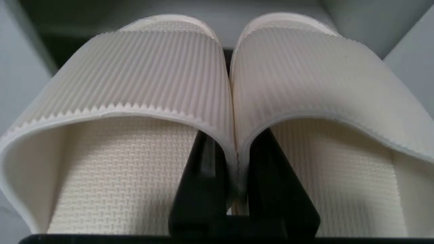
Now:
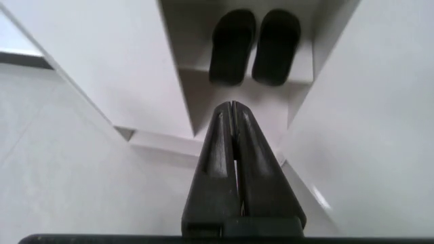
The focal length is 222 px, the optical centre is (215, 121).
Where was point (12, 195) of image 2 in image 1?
out of view
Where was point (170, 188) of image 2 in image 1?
out of view
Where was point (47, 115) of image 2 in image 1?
out of view
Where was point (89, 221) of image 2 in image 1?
out of view
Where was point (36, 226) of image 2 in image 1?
out of view
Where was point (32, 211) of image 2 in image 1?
out of view
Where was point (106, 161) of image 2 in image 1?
out of view
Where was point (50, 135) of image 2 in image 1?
out of view
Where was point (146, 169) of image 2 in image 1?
out of view
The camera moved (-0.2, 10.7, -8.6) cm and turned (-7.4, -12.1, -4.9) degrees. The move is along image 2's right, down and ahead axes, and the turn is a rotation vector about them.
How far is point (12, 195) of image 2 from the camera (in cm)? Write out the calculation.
Same point in image 1: out of view, so can't triangulate
Estimated depth ≈ 82.1 cm
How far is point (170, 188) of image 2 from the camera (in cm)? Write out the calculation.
Same point in image 1: out of view, so can't triangulate
Estimated depth ≈ 78.7 cm
